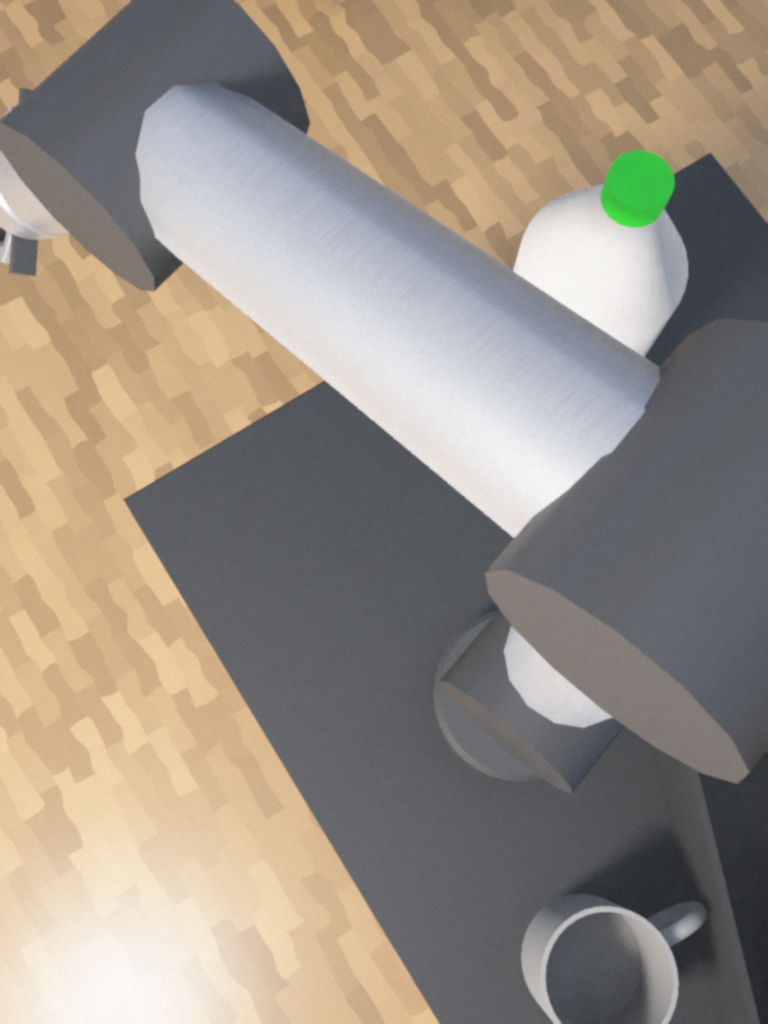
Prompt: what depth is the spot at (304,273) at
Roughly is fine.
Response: ~34 centimetres

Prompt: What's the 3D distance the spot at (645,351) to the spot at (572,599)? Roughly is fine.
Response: ~37 centimetres

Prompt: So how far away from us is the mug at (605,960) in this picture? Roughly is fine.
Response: ~69 centimetres

